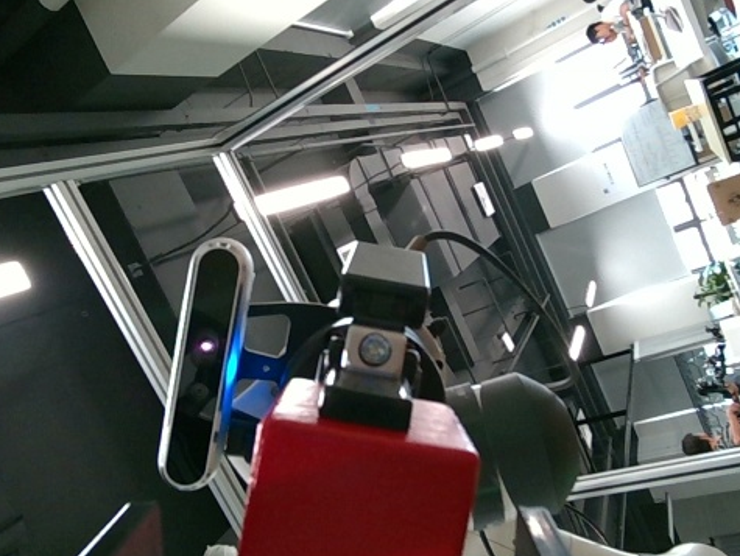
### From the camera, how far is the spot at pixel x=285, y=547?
I'd estimate 140 mm.

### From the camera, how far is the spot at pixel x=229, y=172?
I'd estimate 1683 mm.

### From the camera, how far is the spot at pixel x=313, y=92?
I'd estimate 1473 mm.

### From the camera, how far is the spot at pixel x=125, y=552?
I'd estimate 127 mm.

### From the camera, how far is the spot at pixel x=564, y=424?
I'd estimate 277 mm.

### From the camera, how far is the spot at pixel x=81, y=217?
I'd estimate 1186 mm.

